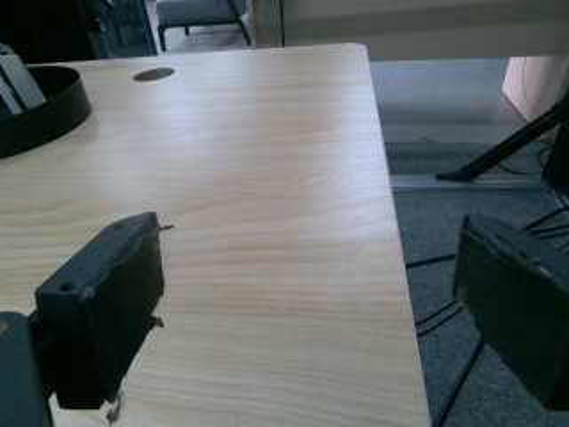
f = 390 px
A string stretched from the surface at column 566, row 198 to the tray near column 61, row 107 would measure 4.7 ft.
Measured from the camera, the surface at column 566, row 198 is 4.1 ft away.
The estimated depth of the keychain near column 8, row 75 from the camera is 1.0 ft.
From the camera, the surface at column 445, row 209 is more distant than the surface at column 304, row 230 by 3.5 ft.
